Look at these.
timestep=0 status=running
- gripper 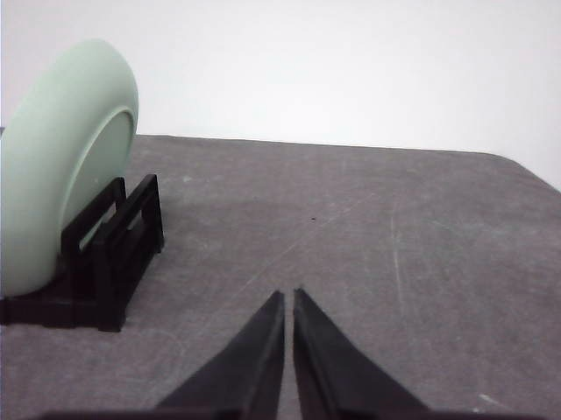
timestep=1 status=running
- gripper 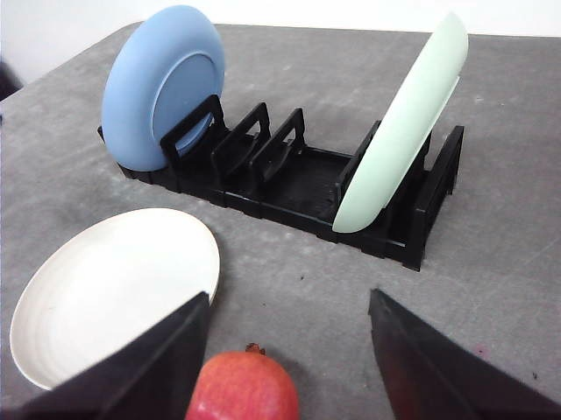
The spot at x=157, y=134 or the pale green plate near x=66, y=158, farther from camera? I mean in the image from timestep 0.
the spot at x=157, y=134

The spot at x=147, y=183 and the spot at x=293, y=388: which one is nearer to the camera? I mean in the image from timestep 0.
the spot at x=293, y=388

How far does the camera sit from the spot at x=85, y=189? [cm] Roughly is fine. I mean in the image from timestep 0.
29 cm

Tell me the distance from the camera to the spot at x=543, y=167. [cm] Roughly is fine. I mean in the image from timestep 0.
76 cm

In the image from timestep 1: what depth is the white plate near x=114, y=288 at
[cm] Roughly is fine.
41 cm

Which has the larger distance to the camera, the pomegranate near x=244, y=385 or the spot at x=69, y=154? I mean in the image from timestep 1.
the spot at x=69, y=154

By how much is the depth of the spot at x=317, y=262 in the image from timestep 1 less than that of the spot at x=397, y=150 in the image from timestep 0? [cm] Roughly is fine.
34 cm

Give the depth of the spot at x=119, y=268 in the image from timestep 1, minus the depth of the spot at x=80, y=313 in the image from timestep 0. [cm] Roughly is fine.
13 cm

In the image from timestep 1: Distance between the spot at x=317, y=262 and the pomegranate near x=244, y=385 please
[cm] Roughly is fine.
16 cm

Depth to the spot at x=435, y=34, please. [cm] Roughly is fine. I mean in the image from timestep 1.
26 cm

